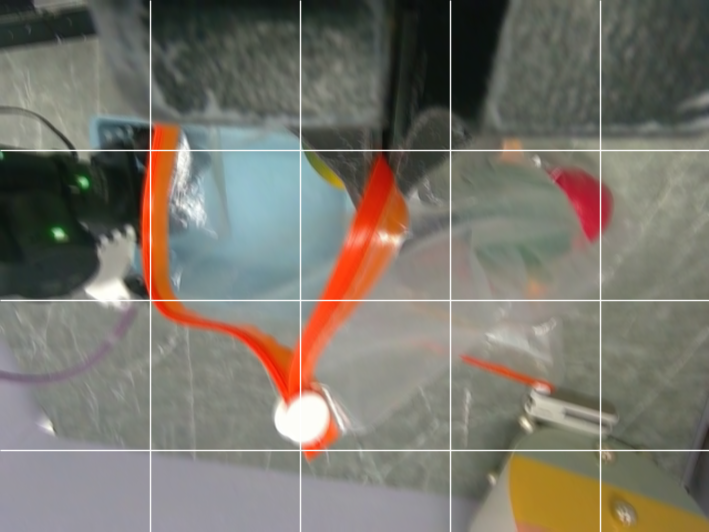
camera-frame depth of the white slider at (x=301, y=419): 13.9 cm
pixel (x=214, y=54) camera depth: 3.1 cm
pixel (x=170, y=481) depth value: 77.2 cm
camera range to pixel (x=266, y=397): 69.0 cm
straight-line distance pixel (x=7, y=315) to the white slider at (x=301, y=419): 86.5 cm
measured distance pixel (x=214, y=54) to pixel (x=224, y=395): 75.0 cm
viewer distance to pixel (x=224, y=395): 71.3 cm
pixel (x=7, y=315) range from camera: 76.0 cm
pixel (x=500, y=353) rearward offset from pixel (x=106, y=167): 8.1 cm
